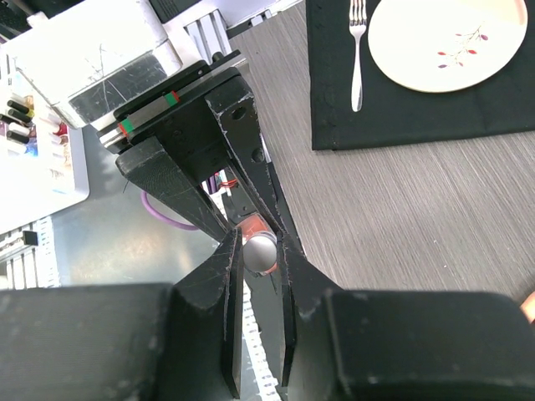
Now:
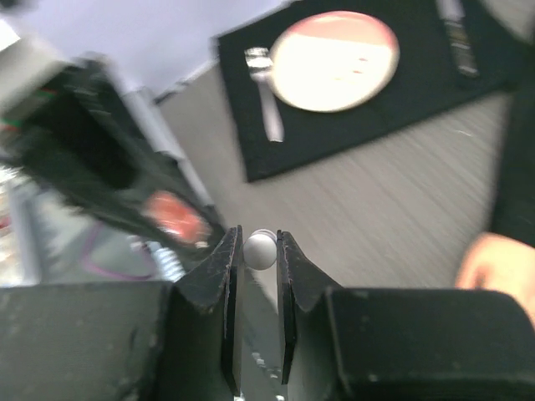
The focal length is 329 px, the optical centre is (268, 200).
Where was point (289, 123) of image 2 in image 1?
[374, 93]
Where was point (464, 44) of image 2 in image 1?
out of view
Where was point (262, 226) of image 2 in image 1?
[320, 200]
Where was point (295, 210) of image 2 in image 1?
[359, 192]
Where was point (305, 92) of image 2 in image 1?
[403, 62]
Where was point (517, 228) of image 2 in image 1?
out of view
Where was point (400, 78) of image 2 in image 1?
[521, 72]
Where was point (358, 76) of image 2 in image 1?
[470, 57]
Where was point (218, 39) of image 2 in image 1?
out of view
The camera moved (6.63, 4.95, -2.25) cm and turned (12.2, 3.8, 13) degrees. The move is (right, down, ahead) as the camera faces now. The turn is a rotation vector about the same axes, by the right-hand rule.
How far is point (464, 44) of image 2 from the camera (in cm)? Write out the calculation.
Match in image 1: out of view, so can't triangulate
Depth by eye ≈ 50.4 cm
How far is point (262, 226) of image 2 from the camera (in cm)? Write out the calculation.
Match in image 1: (320, 200)
Lens distortion: small
Without the rotation = (320, 200) rotated by (-12.2, -3.8, -13) degrees = (305, 261)
Disparity in x = 305 − 262 = 43 px
Pixels from centre = 305 − 268 = 37 px
Depth = (focal length × move right − pixels from centre × move ahead) ÷ disparity = (329 × 6.63 − 37 × (-2.25)) ÷ 43 = (2181.27 − (-83.25)) ÷ 43 = 2264.52 ÷ 43 = 52.7 cm
